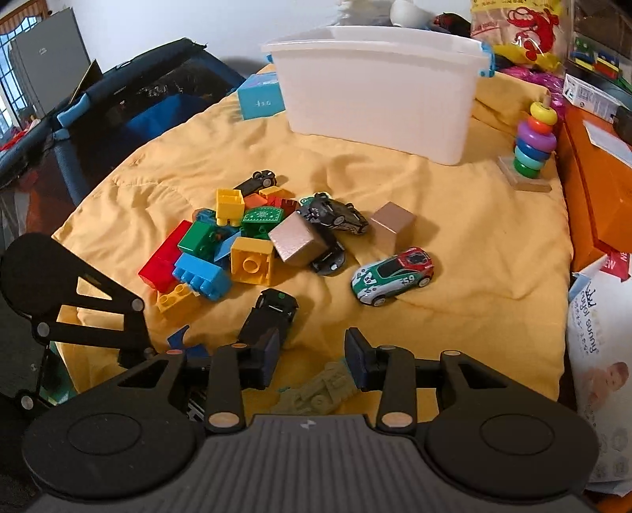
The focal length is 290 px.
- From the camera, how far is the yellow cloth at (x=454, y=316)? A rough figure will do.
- around 18 cm
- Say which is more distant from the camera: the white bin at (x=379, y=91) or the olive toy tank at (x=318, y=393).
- the white bin
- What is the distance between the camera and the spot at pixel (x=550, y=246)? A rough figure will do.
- around 19 cm
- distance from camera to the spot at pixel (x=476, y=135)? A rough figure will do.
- around 32 cm
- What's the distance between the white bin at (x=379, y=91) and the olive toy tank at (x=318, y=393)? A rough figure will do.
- around 28 cm
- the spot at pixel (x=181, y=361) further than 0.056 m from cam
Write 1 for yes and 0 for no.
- 1
